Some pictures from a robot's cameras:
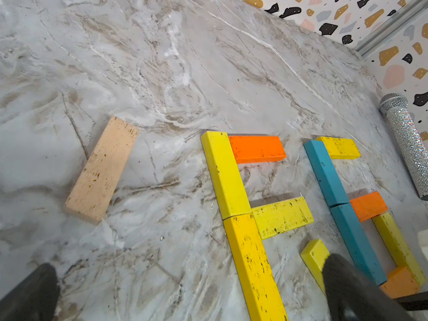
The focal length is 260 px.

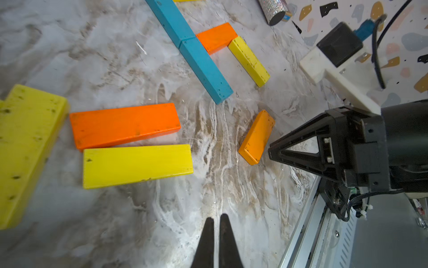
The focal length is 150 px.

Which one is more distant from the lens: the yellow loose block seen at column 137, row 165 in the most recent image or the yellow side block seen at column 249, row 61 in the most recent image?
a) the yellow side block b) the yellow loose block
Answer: a
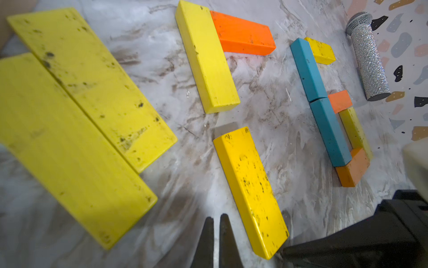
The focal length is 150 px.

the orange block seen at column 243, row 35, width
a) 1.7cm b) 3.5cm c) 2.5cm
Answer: b
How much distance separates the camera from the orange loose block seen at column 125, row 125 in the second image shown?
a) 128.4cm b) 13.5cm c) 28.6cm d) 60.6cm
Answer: b
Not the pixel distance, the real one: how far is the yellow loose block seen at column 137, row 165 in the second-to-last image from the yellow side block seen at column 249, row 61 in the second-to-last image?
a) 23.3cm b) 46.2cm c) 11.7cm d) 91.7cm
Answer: a
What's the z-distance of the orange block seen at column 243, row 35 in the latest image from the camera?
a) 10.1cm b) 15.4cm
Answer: b
